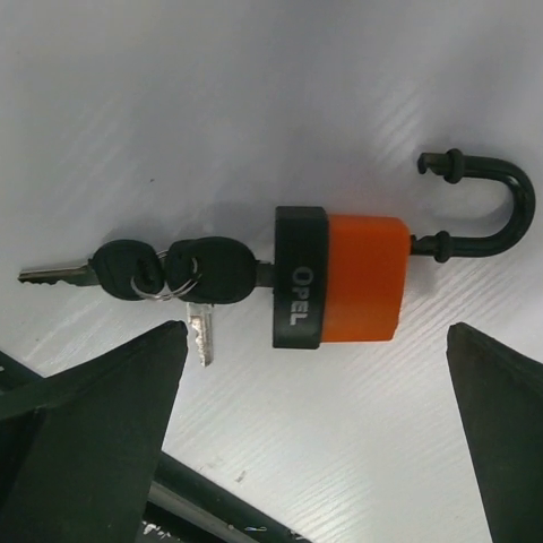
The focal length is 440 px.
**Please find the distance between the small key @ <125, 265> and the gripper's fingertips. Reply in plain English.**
Close to 2.7 in.

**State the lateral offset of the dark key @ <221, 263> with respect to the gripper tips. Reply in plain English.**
1.1 in left.

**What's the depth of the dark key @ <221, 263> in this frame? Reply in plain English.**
5.4 in or so.

